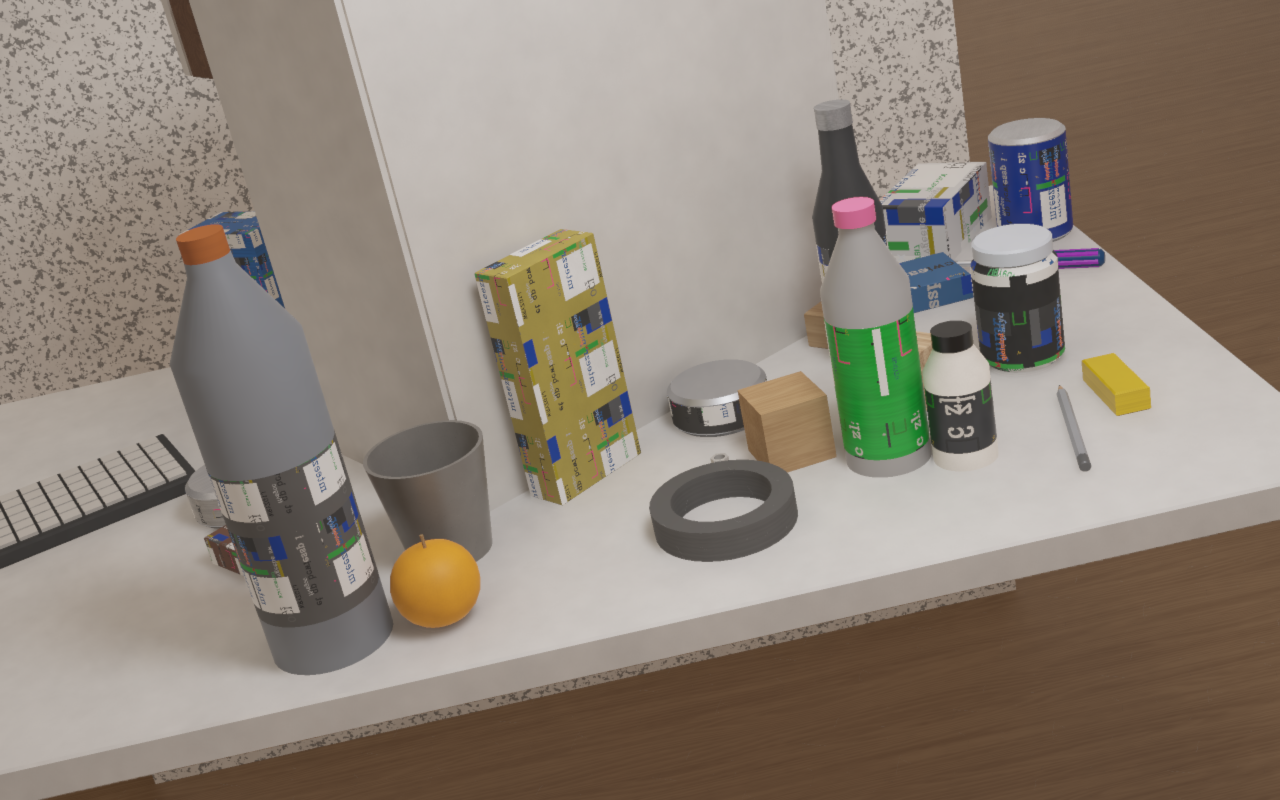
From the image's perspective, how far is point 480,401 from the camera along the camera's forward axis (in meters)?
1.205

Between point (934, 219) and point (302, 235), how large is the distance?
2.021 ft

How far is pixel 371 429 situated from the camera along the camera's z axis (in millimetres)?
1316

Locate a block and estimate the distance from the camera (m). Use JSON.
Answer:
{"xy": [1116, 384], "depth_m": 1.177}

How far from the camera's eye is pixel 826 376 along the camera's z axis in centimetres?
134.0

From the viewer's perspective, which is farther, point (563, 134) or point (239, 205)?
point (239, 205)

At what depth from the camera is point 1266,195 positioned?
132.77 inches

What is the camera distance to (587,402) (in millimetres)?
1219

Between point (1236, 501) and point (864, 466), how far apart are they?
10.39 inches

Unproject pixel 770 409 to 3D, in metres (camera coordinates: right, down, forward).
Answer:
(0.100, 0.007, 1.176)

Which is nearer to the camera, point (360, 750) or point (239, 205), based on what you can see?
point (239, 205)

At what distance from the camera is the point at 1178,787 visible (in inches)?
69.94

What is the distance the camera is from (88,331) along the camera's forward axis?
6.246 ft

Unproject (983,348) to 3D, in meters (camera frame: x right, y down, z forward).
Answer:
(0.287, -0.043, 1.285)

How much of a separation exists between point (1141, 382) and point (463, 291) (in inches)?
20.57

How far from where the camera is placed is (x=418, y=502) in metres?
1.120

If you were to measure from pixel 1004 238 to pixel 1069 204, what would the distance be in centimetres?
29.6

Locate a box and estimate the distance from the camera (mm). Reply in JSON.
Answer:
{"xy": [936, 209], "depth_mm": 1495}
